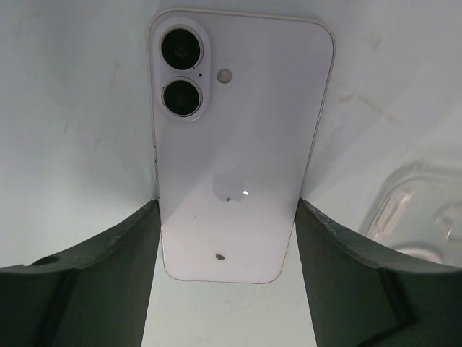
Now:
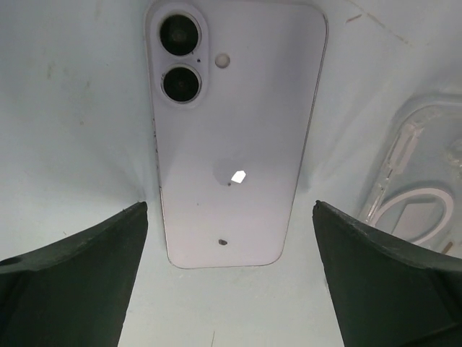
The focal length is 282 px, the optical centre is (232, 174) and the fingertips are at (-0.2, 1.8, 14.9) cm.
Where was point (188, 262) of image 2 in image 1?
[184, 273]
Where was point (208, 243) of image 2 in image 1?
[205, 257]
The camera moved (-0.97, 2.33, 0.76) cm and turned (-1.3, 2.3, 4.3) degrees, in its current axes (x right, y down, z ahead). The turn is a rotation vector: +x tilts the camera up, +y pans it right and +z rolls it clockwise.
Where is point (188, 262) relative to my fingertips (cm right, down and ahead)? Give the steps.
Same point in image 1: (184, 273)
Lens distortion: small
Corrected for the turn = (184, 273) rotated by (1.3, -2.3, -4.3) degrees = (180, 270)
Parallax in x = 180 - 188 = -8 px, too small to triangulate
Depth by eye ≈ 17.7 cm
Right of the camera = (x - centre x) * depth / focal length = (188 - 232) * 17.7 / 282 = -2.8 cm
Down from the camera = (y - centre y) * depth / focal length = (262 - 174) * 17.7 / 282 = 5.5 cm
Offset = (right, down, depth) - fingertips = (-2.8, 5.5, 17.7) - (-0.2, 1.8, 14.9) = (-2.6, 3.7, 2.8) cm
Between the fingers? no
